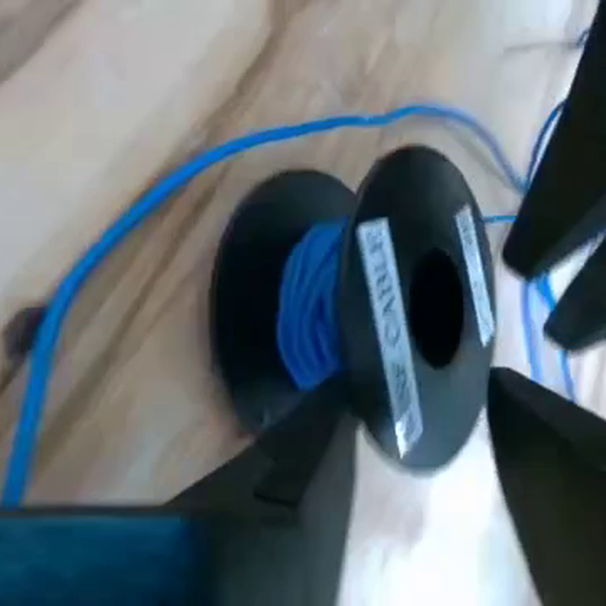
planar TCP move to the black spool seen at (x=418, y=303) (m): left: 0.000 and up: 0.016
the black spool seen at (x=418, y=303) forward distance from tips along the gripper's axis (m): 0.007
